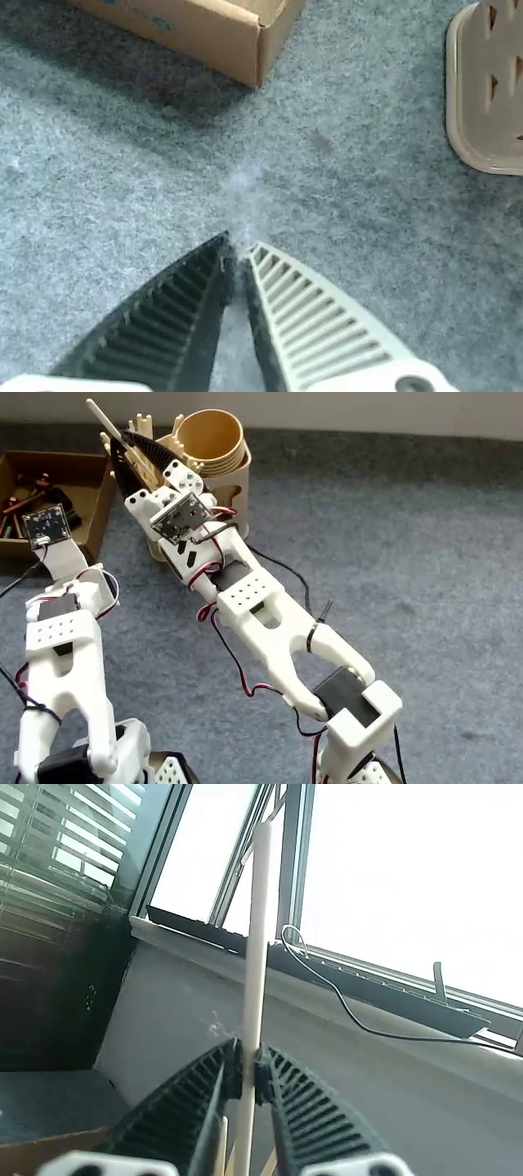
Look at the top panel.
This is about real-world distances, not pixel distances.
| straight-line distance the spot at (436, 209) to the spot at (11, 106) | 17.2 centimetres |
| straight-line distance the spot at (497, 350) to the spot at (387, 368) | 12.1 centimetres |
| straight-line distance the spot at (154, 42) to the spot at (390, 225) | 12.1 centimetres |
| depth reading for the spot at (154, 42) | 19.4 centimetres |
| the spot at (178, 39) z distance from camera | 17.7 centimetres |
| depth at the spot at (497, 350) | 17.9 centimetres |
| the spot at (436, 209) observed depth | 18.6 centimetres |
| measured depth of the spot at (390, 225) | 18.5 centimetres |
